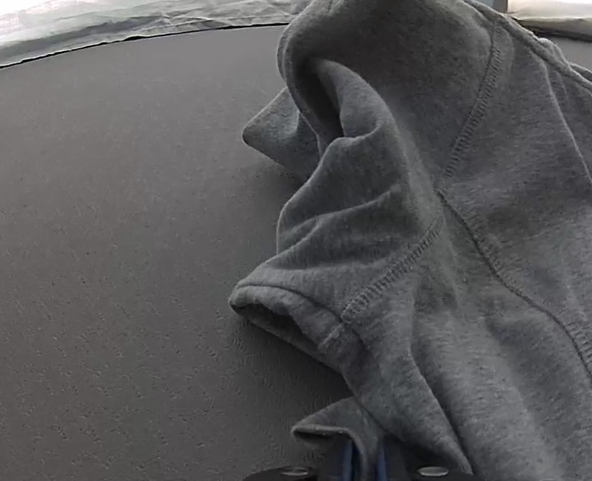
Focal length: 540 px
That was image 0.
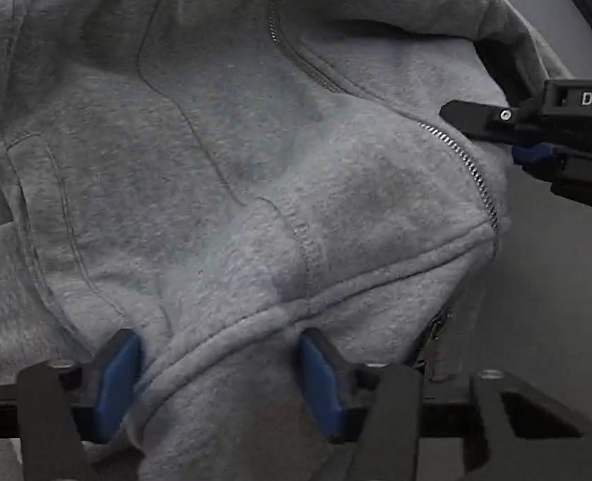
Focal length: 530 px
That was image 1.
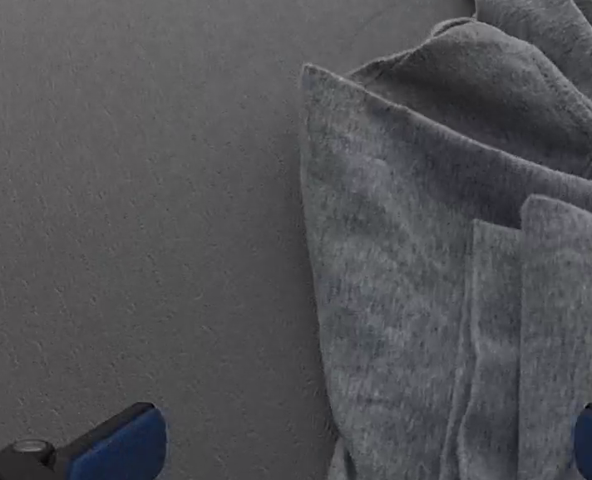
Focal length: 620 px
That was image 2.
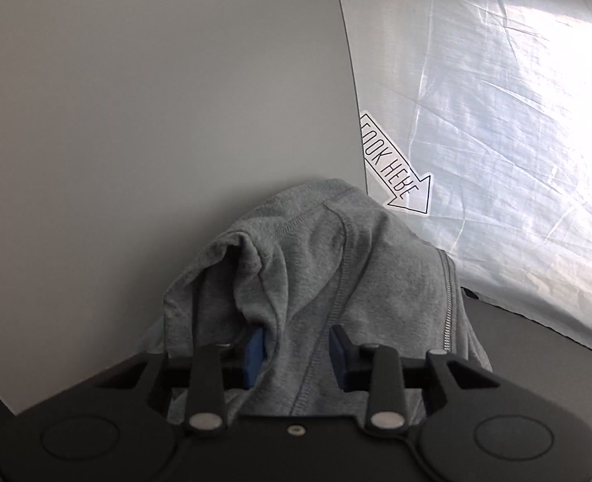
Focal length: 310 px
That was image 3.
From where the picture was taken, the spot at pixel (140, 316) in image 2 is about 19.8cm away.
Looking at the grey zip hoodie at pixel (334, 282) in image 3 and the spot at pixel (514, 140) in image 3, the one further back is the spot at pixel (514, 140) in image 3.
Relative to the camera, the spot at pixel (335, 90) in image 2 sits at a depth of 20.5cm.
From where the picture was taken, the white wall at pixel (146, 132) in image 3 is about 17.1cm away.
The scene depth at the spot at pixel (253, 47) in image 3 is 20.7cm.
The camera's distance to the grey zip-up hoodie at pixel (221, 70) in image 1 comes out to 24.1cm.
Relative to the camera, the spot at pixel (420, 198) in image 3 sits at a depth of 38.2cm.
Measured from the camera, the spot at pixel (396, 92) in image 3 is 33.2cm away.
